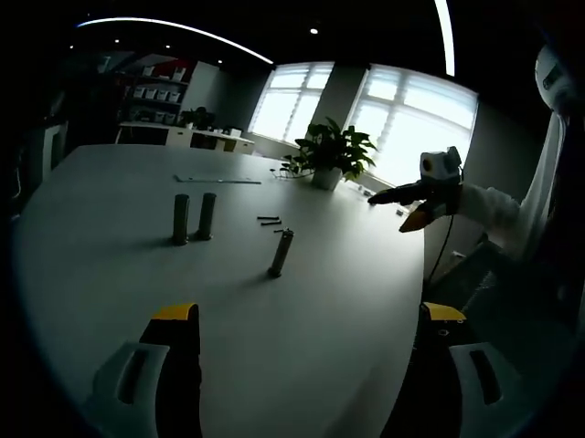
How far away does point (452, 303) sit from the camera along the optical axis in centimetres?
25.3

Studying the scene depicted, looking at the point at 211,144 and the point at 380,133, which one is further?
the point at 211,144

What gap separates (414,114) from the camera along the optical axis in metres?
1.990

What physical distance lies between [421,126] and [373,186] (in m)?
1.101

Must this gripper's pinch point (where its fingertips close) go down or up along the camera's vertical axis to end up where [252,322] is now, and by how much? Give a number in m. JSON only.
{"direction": "down", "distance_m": 0.038}

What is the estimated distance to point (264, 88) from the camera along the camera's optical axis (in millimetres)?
3609

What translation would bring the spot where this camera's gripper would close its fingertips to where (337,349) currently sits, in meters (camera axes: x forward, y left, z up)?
(0.048, -0.030, -0.070)

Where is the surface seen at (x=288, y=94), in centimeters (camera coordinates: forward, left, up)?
(326.0, 32.6, 258.6)

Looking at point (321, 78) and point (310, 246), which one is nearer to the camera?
point (310, 246)

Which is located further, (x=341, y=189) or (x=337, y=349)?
(x=341, y=189)

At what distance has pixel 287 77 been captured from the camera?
127.84 inches

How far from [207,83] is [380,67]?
14.334 ft

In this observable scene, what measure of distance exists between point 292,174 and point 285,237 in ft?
2.740

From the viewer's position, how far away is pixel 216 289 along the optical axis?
0.183 meters

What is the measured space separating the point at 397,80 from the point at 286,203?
2867mm

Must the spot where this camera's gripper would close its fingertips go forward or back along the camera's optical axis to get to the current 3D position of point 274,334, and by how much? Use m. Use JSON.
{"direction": "forward", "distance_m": 0.045}

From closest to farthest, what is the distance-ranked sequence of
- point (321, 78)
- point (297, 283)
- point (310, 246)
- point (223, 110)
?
point (297, 283) < point (310, 246) < point (321, 78) < point (223, 110)

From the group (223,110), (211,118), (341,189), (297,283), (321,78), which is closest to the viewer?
(297,283)

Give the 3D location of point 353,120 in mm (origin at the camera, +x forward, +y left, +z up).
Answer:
(2523, -720, 1516)

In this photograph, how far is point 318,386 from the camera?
120mm

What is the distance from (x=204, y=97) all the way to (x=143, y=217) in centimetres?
558.4

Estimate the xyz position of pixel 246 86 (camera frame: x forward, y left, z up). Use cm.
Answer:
(399.6, 153.3, 360.8)

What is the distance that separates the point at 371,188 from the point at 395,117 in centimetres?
108.9

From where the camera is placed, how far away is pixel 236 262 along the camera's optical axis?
0.780 ft

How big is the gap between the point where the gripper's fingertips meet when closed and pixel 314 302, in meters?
0.113

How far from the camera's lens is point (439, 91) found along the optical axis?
1.692m

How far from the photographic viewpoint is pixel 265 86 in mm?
3580
